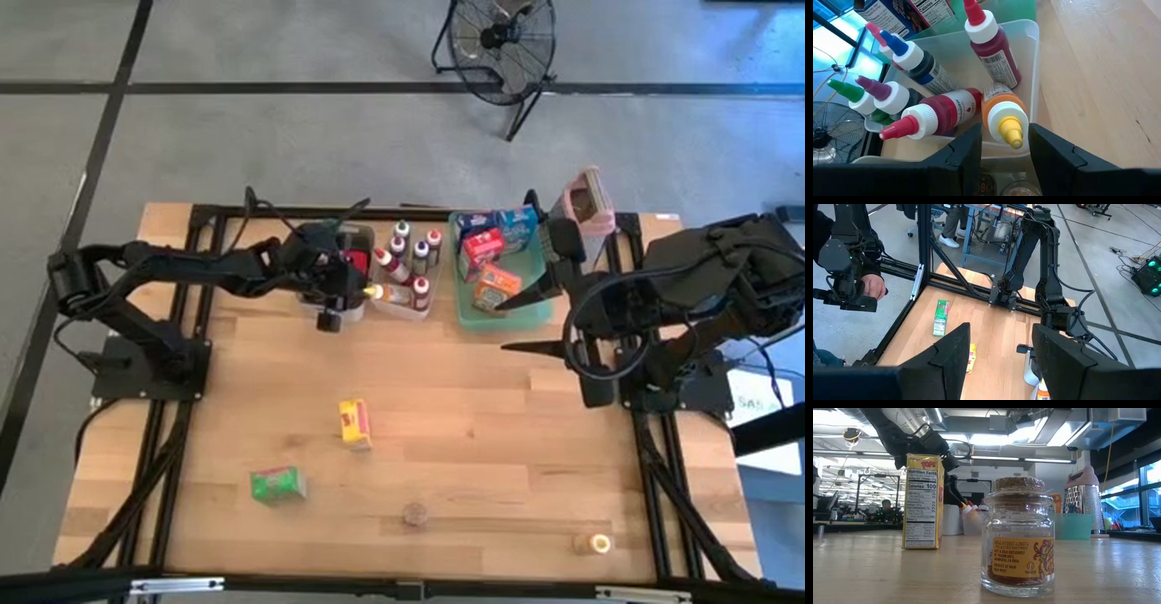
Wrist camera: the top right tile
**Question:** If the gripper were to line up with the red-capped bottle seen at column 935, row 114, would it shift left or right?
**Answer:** left

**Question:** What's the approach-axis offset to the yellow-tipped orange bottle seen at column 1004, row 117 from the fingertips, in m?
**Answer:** 0.006 m

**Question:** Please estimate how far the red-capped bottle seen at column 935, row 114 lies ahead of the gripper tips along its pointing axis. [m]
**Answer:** 0.035 m

